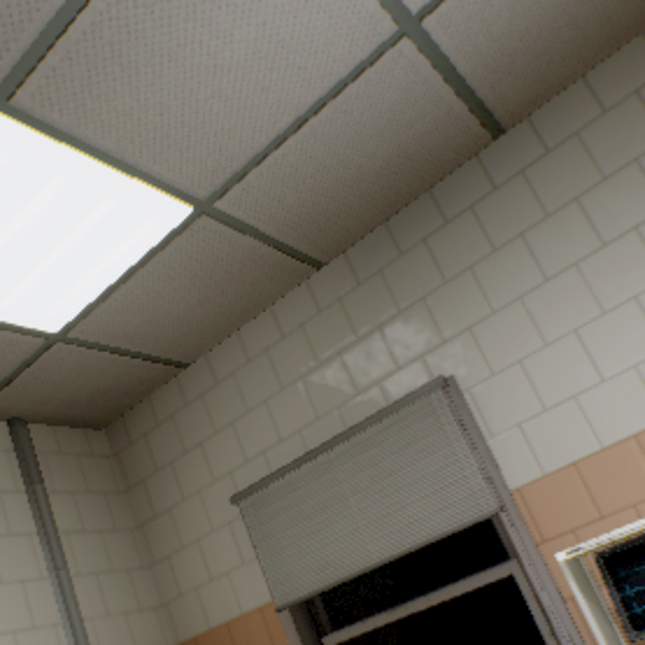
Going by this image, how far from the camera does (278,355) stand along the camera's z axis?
4049mm

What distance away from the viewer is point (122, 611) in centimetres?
386

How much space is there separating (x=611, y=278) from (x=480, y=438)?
831 mm

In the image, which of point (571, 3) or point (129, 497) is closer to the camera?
point (571, 3)

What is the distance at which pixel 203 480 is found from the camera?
4.14 m

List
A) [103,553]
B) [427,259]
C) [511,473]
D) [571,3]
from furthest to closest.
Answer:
[103,553], [427,259], [511,473], [571,3]

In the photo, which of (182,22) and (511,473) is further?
(511,473)

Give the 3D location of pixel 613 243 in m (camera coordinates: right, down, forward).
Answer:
(1.16, -0.28, 3.32)

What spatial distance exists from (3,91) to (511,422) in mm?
2361

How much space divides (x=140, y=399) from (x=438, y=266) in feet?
6.36

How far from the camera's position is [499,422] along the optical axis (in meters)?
3.38

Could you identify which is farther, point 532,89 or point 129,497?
point 129,497

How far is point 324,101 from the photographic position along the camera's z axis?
2974 millimetres

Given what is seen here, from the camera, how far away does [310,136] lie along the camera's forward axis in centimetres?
308

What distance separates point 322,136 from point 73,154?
99 cm

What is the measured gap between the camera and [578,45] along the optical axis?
10.9ft

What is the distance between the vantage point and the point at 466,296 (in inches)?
141

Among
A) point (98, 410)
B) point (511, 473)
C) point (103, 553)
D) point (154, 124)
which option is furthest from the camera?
point (98, 410)

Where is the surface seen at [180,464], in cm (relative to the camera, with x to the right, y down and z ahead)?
(-84, 85, 425)

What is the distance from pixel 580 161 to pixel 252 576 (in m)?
2.50

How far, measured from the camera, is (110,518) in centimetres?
420

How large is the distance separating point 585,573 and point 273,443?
1.75 metres

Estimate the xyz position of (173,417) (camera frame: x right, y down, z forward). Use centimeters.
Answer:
(-90, 59, 434)
